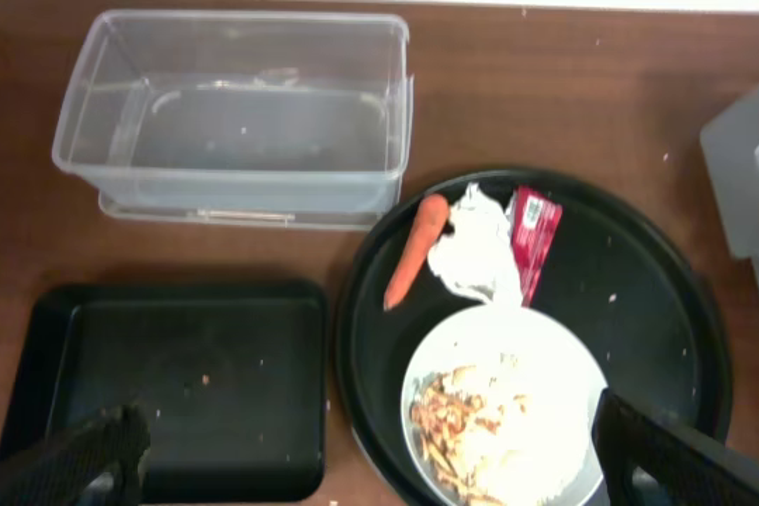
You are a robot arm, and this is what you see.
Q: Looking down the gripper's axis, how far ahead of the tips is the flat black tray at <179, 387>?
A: 0.260 m in the pointing direction.
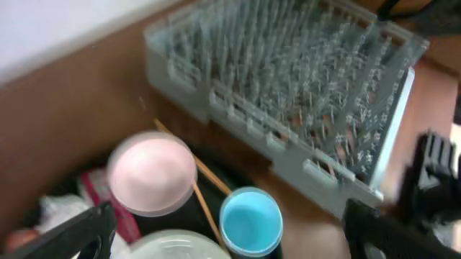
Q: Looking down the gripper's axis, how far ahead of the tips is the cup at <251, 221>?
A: 0.166 m in the pointing direction.
